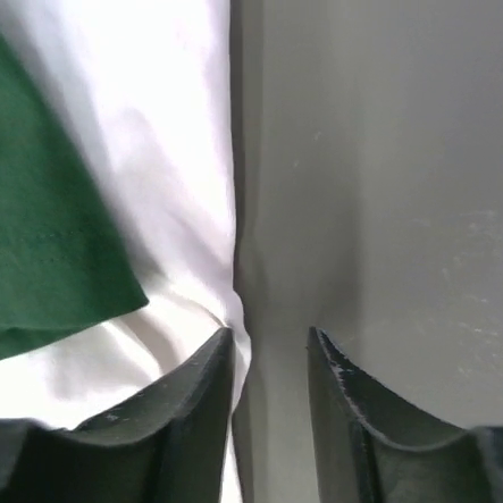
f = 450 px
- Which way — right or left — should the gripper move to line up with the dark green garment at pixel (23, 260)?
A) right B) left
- B
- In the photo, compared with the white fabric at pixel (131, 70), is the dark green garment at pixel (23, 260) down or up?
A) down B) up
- A
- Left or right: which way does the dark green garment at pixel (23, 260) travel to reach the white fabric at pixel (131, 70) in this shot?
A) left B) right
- B
